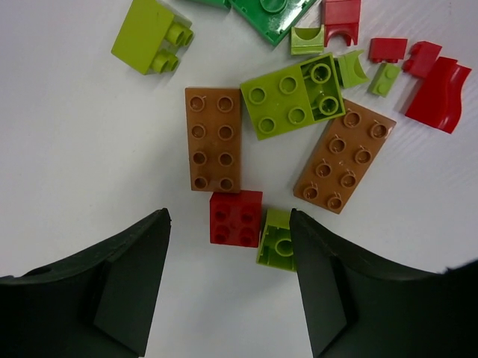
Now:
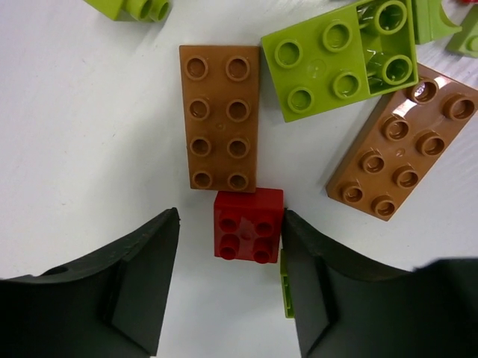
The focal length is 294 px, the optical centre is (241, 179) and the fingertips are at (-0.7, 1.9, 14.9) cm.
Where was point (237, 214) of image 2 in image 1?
[227, 209]
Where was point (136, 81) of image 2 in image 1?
[153, 111]
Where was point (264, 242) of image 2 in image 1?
[248, 230]
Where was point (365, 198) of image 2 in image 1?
[319, 196]
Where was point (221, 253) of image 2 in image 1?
[215, 239]
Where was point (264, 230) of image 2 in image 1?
[247, 221]
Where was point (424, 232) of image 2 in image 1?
[368, 223]
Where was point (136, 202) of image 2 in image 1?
[150, 200]
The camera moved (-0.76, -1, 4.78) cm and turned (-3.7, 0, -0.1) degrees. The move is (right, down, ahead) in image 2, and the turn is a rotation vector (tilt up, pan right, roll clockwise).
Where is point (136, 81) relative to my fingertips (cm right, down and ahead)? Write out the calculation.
In image 1: (153, 111)
Lens distortion: small
With the camera's turn undone = (153, 111) rotated by (3.7, 0, 0.1) degrees = (152, 91)
Disparity in x = 152 - 136 = 16 px
Pixels from centre = 152 - 241 = -89 px
Depth = (focal length · move right - pixels from centre · move ahead) / disparity = (294 · (-0.76) - (-89) · 4.78) / 16 = (-223.44 - (-425.42)) / 16 = 201.98 / 16 = 12.6 cm
Right of the camera = (x - centre x) · depth / focal length = (136 - 241) · 12.6 / 294 = -4.5 cm
Down from the camera = (y - centre y) · depth / focal length = (81 - 179) · 12.6 / 294 = -4.2 cm
From the fingertips = (right, down, depth) - fingertips = (-4.5, -4.2, 12.6) - (-0.7, 1.9, 14.9) = (-3.8, -6.1, -2.3) cm
Would closing now pinch that exact spot? no
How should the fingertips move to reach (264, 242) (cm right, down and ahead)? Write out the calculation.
In image 1: (248, 230)
Lens distortion: small
With the camera's turn undone = (248, 230) rotated by (3.7, 0, 0.1) degrees = (248, 211)
Disparity in y = 211 - 242 = -31 px
Pixels from centre = 211 - 179 = 32 px
Depth = (focal length · move down - pixels from centre · move ahead) / disparity = (294 · (-1) - 32 · 4.78) / (-31) = (-294 - 152.96) / (-31) = -446.96 / (-31) = 14.4 cm
Right of the camera = (x - centre x) · depth / focal length = (264 - 241) · 14.4 / 294 = 1.1 cm
Down from the camera = (y - centre y) · depth / focal length = (242 - 179) · 14.4 / 294 = 3.1 cm
From the fingertips = (right, down, depth) - fingertips = (1.1, 3.1, 14.4) - (-0.7, 1.9, 14.9) = (1.8, 1.2, -0.5) cm
Would closing now pinch that exact spot? yes
